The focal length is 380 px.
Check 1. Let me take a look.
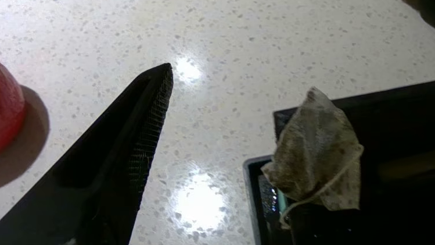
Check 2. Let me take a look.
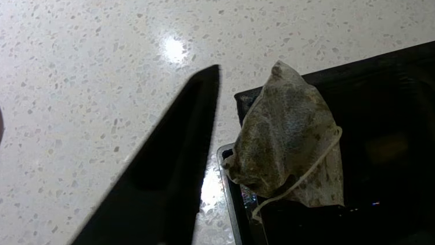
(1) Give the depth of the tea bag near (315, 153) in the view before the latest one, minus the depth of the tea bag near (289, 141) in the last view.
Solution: 2.0 centimeters.
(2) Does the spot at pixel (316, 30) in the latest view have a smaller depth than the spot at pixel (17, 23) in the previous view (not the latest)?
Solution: Yes.
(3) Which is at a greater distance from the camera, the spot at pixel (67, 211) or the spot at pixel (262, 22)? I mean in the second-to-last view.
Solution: The spot at pixel (262, 22).
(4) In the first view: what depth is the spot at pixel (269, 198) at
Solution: Roughly 22.1 centimeters.
